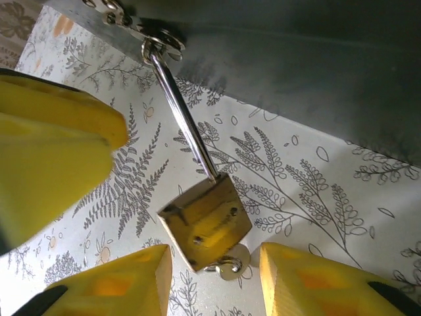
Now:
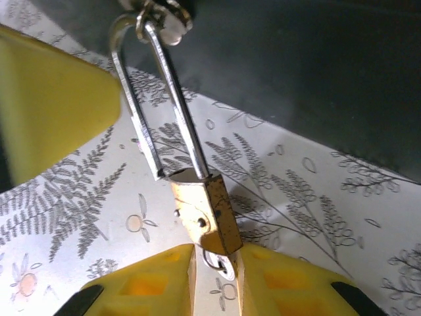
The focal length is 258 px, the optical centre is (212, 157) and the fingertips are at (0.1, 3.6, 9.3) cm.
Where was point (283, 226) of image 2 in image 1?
[295, 213]
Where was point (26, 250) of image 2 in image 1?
[104, 229]
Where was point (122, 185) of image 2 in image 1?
[165, 178]
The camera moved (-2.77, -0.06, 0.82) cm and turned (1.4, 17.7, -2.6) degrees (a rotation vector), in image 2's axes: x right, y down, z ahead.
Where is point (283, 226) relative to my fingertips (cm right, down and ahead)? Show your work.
Match in image 1: (295, 213)
Lens distortion: small
Without the rotation = (295, 213) rotated by (-1.4, -17.7, 2.6) degrees = (210, 219)
Shift in x = 210 - 283 = -73 px
Pixels from centre = 210 - 212 = -2 px
Depth = (focal length * move right - pixels from centre * move ahead) / shift = (258 * (-2.77) - (-2) * 0.82) / (-73) = (-714.66 - (-1.64)) / (-73) = -713.02 / (-73) = 9.8 cm
Right of the camera = (x - centre x) * depth / focal length = (283 - 212) * 9.8 / 258 = 2.7 cm
Down from the camera = (y - centre y) * depth / focal length = (226 - 157) * 9.8 / 258 = 2.6 cm
From the fingertips = (right, down, depth) - fingertips = (2.7, 2.6, 9.8) - (0.1, 3.6, 9.3) = (2.6, -1.0, 0.5) cm
Between the fingers? maybe
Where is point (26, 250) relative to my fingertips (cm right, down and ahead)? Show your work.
Match in image 1: (104, 229)
Lens distortion: small
Without the rotation = (104, 229) rotated by (-1.4, -17.7, 2.6) degrees = (-14, 244)
Shift in x = -14 - 26 = -40 px
Pixels from centre = -14 - 212 = -226 px
Depth = (focal length * move right - pixels from centre * move ahead) / shift = (258 * (-2.77) - (-226) * 0.82) / (-40) = (-714.66 - (-185.32)) / (-40) = -529.34 / (-40) = 13.2 cm
Right of the camera ≈ -9.7 cm
Down from the camera ≈ 4.8 cm
From the fingertips = (right, down, depth) - fingertips = (-9.7, 4.8, 13.2) - (0.1, 3.6, 9.3) = (-9.8, 1.2, 3.9) cm
Between the fingers? no
